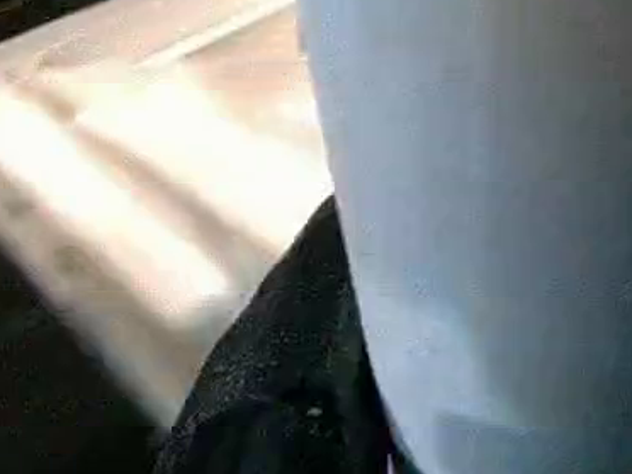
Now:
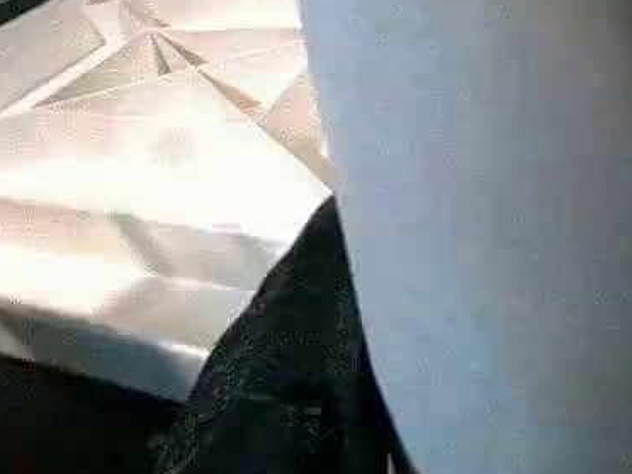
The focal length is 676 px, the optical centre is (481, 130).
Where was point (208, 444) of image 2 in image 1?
on the gripper
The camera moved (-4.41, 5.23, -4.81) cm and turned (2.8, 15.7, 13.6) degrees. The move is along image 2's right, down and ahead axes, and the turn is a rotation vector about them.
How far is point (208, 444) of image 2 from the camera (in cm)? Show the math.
In image 1: it moves with the camera, so can't triangulate
Depth by eye ≈ 6.2 cm
